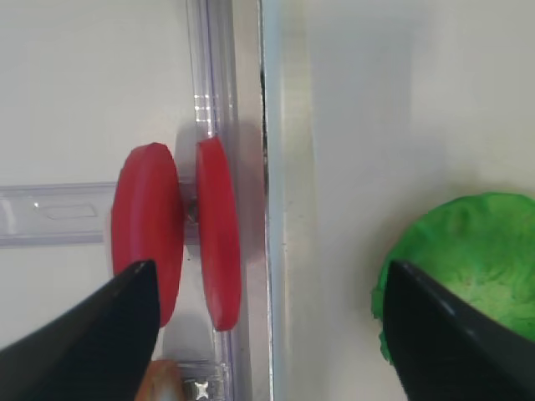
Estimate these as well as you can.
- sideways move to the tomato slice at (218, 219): left 0.7 inches
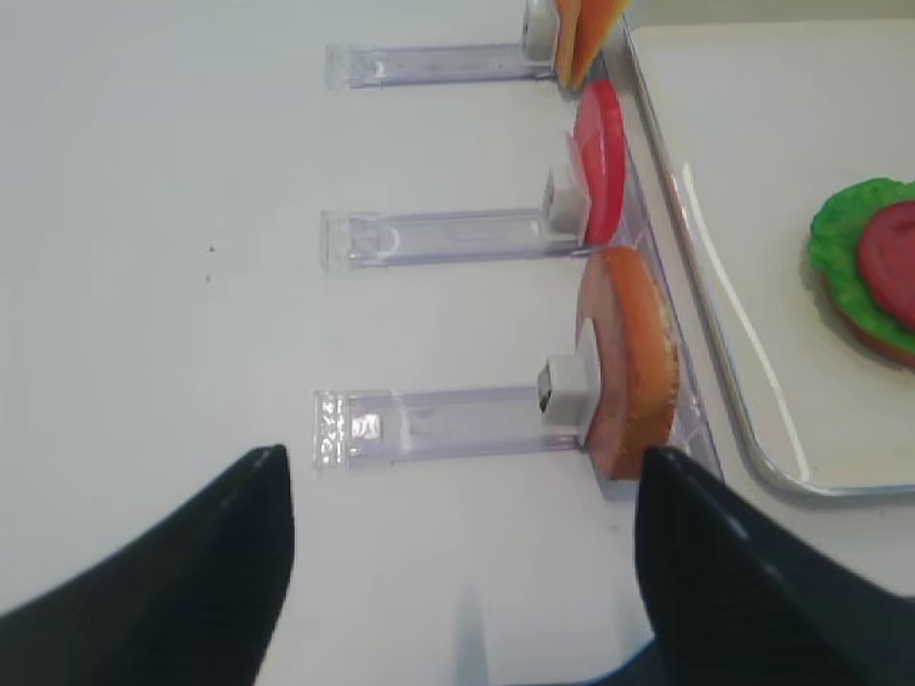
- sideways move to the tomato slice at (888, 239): right 8.8 inches
